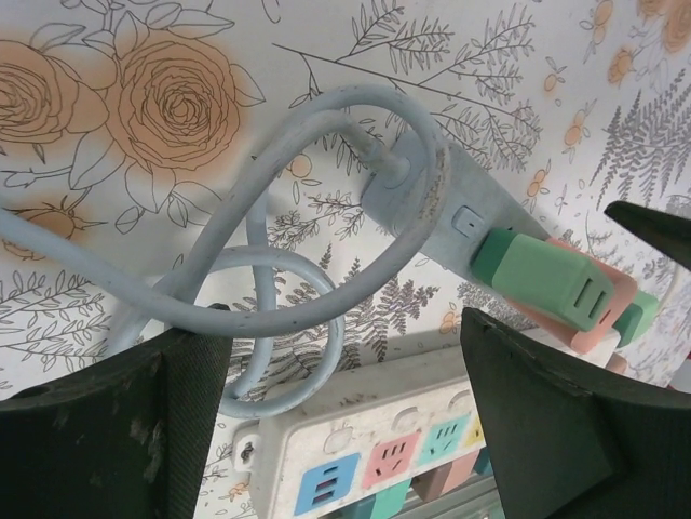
**Question:** from the fingertips to the power strip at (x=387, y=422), what's the x, y, z offset in mm? axes are x forward, y left, z up.
**Answer:** (71, -23, -66)

**Question:** Relative to the gripper's fingertips, what are the x, y and z of the green plug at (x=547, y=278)? Camera axes x forward, y left, z up; units mm.
**Answer:** (19, -81, 12)

**Question:** Compute the offset of the socket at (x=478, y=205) from the fingertips (where they meet when closed) in the camera frame, x forward, y left, z up, in mm.
**Answer:** (36, -59, 43)

